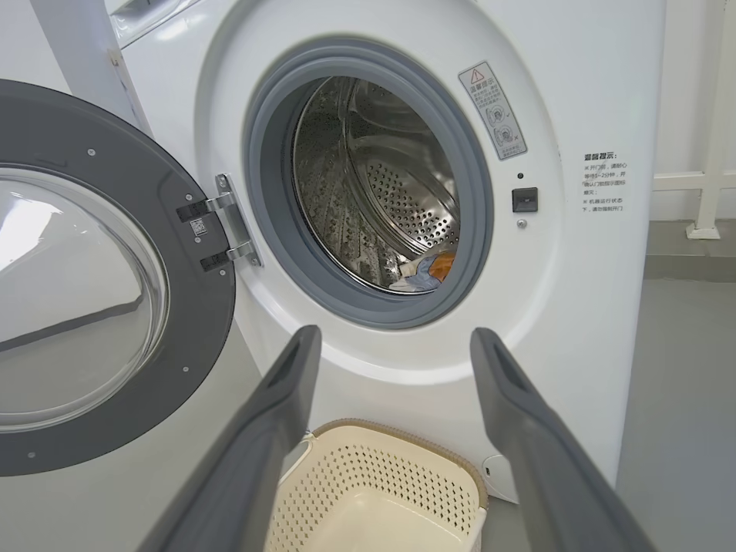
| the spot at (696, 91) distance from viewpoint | 76.1 cm |
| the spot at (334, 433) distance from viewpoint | 55.8 cm |
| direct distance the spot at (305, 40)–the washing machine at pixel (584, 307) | 35.5 cm |
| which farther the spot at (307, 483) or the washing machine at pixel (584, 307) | the spot at (307, 483) |
